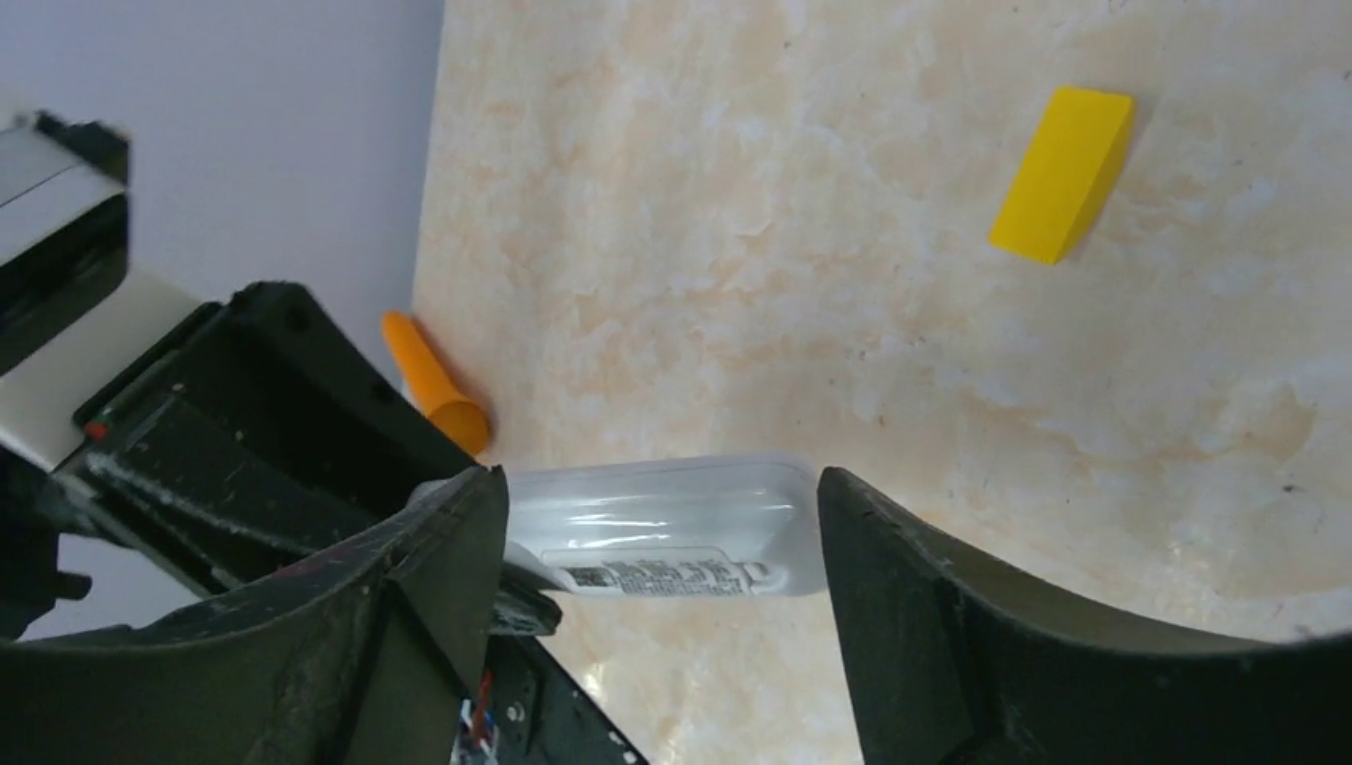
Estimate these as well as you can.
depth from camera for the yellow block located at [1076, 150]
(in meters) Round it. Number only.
0.22
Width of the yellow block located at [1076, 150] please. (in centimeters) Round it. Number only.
3
